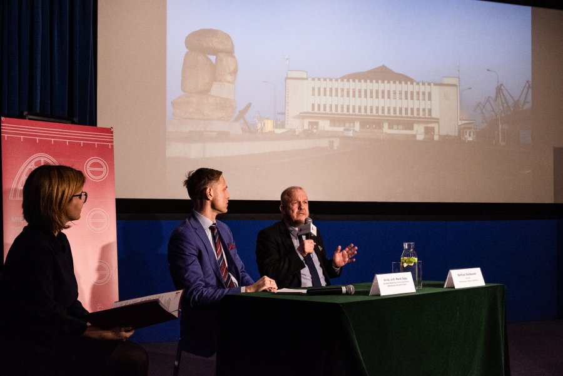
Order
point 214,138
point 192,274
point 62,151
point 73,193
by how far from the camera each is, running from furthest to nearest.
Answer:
point 214,138 → point 62,151 → point 192,274 → point 73,193

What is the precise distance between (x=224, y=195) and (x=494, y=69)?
11.8 feet

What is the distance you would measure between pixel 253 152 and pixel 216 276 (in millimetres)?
2044

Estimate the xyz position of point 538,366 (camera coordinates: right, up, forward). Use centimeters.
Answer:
(168, -117, 388)

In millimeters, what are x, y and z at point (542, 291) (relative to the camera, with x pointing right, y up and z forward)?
(2523, -997, 5715)

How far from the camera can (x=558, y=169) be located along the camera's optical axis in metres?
5.71

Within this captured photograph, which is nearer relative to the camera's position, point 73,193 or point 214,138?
point 73,193

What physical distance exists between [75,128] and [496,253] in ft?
12.8

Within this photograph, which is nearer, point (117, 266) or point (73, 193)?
point (73, 193)

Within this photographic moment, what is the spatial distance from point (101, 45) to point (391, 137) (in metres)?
2.51

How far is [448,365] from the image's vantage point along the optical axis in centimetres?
252

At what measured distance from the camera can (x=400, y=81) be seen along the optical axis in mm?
5238

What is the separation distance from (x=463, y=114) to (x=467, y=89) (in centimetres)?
24

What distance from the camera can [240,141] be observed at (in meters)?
4.75

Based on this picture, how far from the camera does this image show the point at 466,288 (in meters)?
2.70

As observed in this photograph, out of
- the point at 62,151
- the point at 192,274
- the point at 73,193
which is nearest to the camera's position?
the point at 73,193

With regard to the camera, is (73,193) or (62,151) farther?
(62,151)

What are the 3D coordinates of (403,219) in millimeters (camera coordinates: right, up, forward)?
(1077, -275, 5211)

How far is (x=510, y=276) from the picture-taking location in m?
5.58

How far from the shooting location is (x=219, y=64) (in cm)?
472

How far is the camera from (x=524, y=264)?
5660 mm

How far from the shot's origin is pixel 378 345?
2.22 metres

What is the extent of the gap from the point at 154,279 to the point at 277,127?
5.12ft
